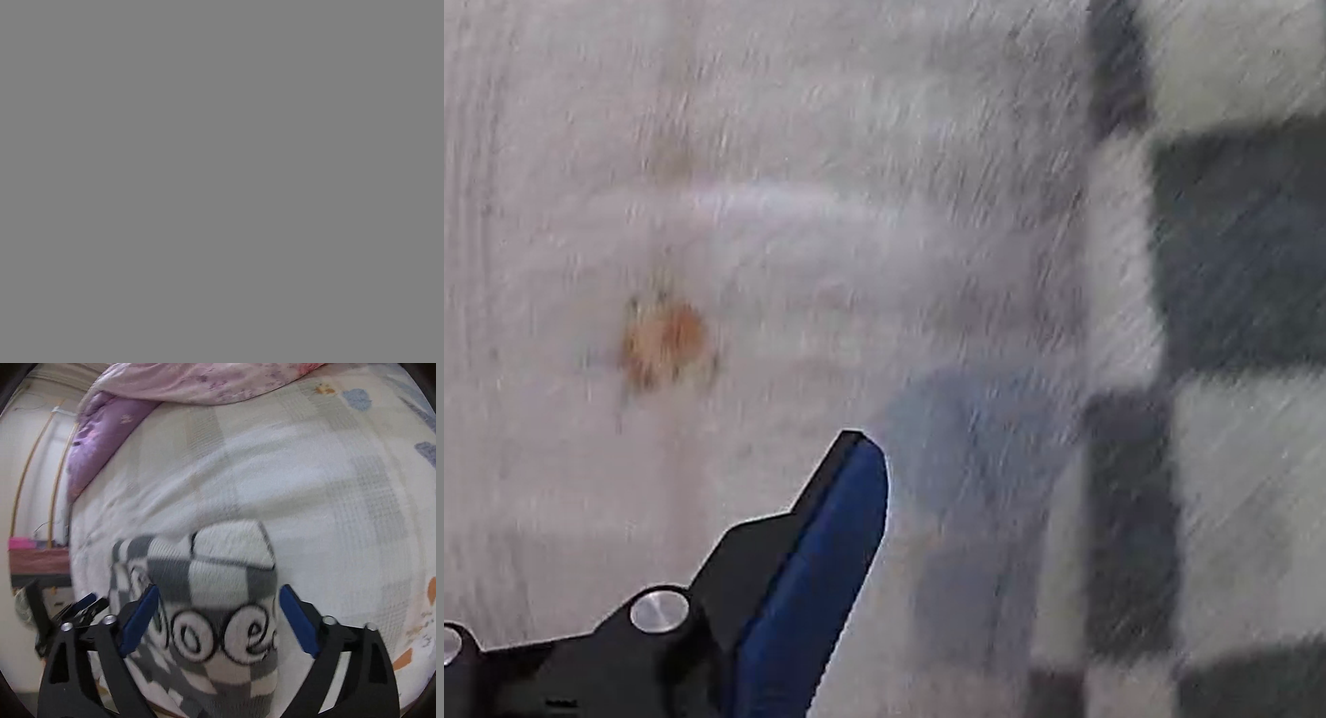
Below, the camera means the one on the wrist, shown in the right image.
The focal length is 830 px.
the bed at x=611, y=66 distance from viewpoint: 25.5 cm.
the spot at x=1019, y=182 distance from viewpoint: 22.3 cm.
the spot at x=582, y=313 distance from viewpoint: 25.8 cm.
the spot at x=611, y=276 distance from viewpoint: 25.5 cm.
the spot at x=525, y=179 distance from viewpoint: 26.3 cm.
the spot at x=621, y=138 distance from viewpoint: 25.4 cm.
